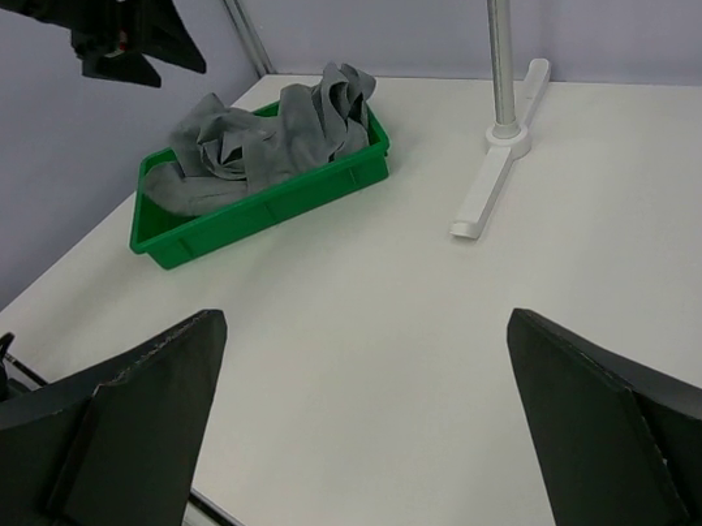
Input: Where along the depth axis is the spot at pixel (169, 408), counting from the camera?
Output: 4.4 inches
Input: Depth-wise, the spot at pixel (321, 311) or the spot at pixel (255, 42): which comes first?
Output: the spot at pixel (321, 311)
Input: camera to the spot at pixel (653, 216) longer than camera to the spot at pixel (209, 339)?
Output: yes
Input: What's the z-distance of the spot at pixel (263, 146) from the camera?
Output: 27.5 inches
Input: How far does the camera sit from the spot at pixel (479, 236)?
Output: 22.9 inches
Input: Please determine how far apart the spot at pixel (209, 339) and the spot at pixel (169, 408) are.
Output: 1.2 inches
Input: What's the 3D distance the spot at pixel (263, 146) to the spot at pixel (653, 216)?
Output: 19.1 inches
